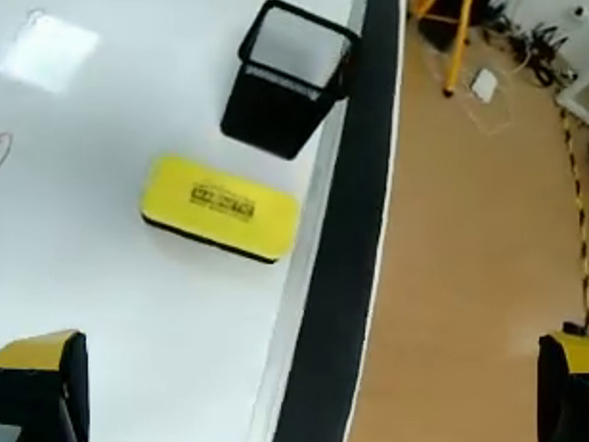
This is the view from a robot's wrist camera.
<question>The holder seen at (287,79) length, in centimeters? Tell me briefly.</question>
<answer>Measured along its longest side, the holder seen at (287,79) is about 11.8cm.</answer>
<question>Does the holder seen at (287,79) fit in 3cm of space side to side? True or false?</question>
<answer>False.</answer>
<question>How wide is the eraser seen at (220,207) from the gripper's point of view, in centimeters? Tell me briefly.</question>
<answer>Edge to edge, the eraser seen at (220,207) spans 5.1cm.</answer>
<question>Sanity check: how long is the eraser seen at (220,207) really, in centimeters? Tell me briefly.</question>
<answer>The estimate for the length of the eraser seen at (220,207) is 11.4cm.</answer>
